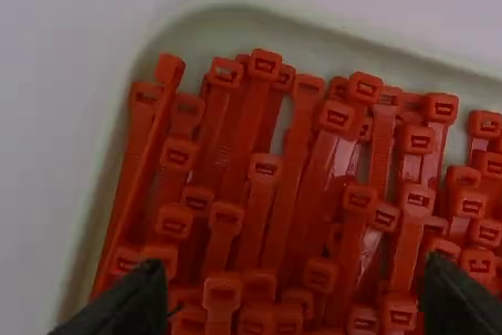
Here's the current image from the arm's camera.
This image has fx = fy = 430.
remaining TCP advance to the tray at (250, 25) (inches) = 2.3
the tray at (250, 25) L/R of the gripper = left
